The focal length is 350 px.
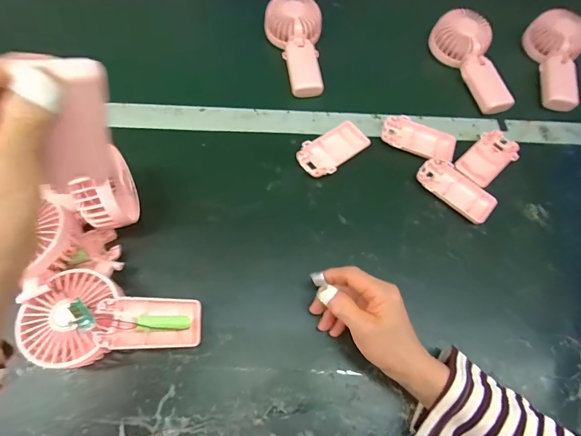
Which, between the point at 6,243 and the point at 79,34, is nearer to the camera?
the point at 6,243

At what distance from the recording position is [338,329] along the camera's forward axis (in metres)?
0.359

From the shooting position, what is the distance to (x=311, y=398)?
34.5 cm

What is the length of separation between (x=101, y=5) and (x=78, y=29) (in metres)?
0.056

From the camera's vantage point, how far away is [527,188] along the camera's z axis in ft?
1.559

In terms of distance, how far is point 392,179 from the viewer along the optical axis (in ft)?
1.484

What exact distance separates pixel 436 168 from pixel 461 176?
3.4 centimetres

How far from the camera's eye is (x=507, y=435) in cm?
29.4

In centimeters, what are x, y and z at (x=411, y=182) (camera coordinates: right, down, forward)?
(15.6, -4.6, 45.4)

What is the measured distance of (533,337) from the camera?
0.381 meters

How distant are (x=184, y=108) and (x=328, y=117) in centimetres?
20.0

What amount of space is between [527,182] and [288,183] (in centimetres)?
32.7

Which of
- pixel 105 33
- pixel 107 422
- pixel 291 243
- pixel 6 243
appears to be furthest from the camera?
pixel 105 33

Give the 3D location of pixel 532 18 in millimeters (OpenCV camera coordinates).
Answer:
(394, -325, 573)

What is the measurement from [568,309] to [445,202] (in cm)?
17.6

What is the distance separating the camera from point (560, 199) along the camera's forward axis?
0.464 metres

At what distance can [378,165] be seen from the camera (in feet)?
1.501

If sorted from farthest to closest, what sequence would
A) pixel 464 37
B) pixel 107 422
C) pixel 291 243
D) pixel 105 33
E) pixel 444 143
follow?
pixel 105 33, pixel 464 37, pixel 444 143, pixel 291 243, pixel 107 422

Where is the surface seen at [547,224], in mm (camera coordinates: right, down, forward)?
(325, 8, 445)

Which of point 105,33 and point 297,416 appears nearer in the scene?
point 297,416

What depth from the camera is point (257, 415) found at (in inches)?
13.22

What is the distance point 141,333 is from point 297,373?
0.512 ft

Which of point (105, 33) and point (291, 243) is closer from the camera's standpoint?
point (291, 243)
